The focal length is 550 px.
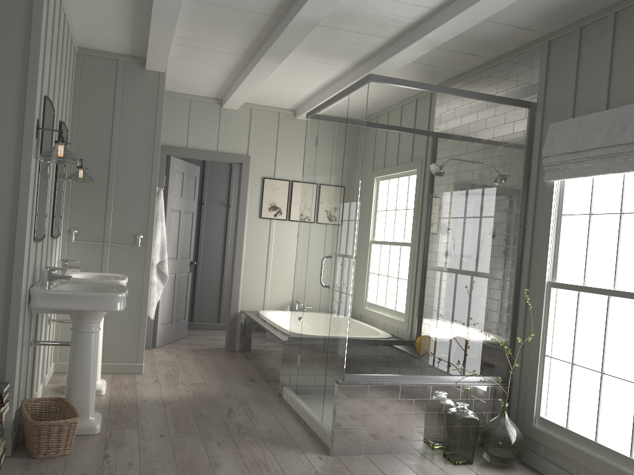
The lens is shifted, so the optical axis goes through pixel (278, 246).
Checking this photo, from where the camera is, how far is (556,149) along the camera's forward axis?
3.36m

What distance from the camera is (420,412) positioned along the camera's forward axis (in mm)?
3498

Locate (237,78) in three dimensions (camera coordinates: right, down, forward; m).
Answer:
(-0.39, -1.59, 5.19)

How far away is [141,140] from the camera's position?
4811 mm

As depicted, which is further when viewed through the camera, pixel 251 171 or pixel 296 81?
pixel 251 171

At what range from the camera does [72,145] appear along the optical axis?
183 inches

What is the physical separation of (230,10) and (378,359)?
2.47 m

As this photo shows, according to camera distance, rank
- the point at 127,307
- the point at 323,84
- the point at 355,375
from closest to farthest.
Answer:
the point at 355,375
the point at 127,307
the point at 323,84

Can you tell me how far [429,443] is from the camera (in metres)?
3.52

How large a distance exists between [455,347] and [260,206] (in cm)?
312

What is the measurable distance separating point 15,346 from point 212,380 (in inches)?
86.0

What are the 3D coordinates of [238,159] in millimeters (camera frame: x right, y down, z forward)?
(-449, -962, 6060)

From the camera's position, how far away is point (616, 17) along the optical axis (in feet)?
10.1

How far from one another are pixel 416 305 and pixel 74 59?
335cm

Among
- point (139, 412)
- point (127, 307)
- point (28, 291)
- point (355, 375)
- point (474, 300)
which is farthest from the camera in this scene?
point (127, 307)

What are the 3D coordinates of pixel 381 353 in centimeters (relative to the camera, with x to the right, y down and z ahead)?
(65, 68, 346)

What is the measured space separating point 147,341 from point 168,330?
401 mm

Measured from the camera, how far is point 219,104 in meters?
6.01

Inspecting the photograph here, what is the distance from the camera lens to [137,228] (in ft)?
15.8

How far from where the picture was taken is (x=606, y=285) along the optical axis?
307 cm

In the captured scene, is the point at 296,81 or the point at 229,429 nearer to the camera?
the point at 229,429

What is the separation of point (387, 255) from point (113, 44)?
2862 millimetres

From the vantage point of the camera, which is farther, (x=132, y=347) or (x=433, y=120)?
(x=132, y=347)
